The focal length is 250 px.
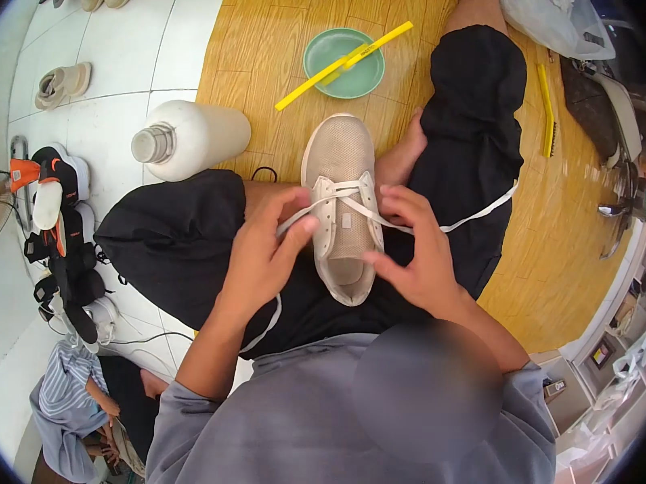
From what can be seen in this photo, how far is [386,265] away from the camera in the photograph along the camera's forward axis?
0.25 meters

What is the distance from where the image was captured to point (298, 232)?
24.6 cm

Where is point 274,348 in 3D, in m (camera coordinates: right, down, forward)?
(-0.076, 0.170, 0.363)

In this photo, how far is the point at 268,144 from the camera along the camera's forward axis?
0.37 meters

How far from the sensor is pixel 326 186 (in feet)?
0.96

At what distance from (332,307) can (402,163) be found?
0.749 ft

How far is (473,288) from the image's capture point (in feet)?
1.00

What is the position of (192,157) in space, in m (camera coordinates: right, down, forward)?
(-0.121, -0.079, 0.197)

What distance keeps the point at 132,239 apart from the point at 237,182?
16.8 centimetres

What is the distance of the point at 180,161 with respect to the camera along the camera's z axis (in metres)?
0.19

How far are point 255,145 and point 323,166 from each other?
0.497 feet

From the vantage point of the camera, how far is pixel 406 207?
0.24 metres

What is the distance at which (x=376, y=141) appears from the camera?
0.38m

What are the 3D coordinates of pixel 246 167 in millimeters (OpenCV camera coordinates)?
(-127, -125, 388)

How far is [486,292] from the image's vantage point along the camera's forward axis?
1.716ft
